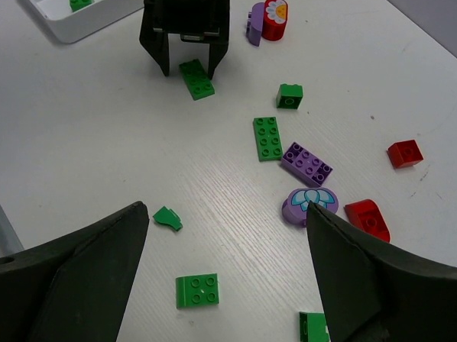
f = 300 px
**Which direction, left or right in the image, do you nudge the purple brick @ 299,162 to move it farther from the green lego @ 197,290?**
right

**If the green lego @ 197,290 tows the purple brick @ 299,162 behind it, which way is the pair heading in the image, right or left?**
left

